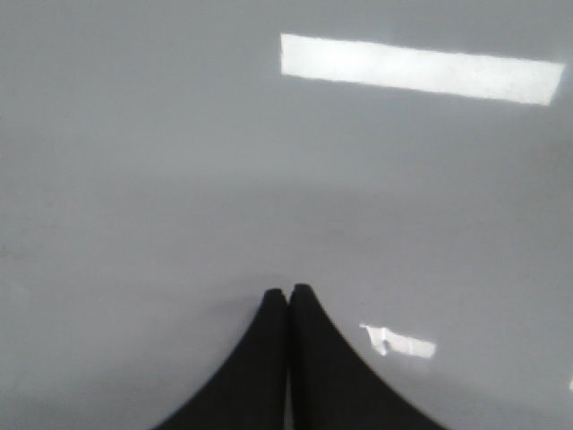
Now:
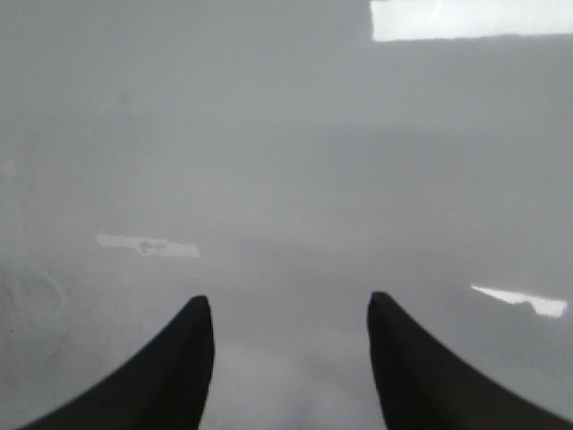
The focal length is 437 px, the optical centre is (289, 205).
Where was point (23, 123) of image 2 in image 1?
out of view
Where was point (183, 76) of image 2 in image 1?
out of view
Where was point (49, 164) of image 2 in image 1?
out of view
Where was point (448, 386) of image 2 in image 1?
on the gripper
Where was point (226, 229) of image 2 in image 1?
[79, 19]
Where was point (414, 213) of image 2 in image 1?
[326, 16]
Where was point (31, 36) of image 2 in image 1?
out of view
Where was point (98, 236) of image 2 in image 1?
out of view
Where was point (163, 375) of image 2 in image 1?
on the gripper
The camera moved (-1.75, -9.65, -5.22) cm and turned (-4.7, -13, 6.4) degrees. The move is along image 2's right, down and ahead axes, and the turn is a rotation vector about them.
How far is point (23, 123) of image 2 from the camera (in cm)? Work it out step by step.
In image 1: out of view, so can't triangulate
Depth ~ 27.1 cm
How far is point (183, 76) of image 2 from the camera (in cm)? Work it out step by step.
In image 1: out of view, so can't triangulate
Depth ~ 24.8 cm
